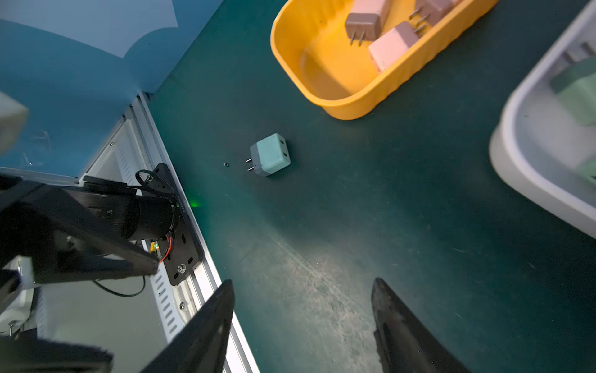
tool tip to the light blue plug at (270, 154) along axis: 19.4 cm
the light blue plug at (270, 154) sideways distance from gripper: 4.2 cm left
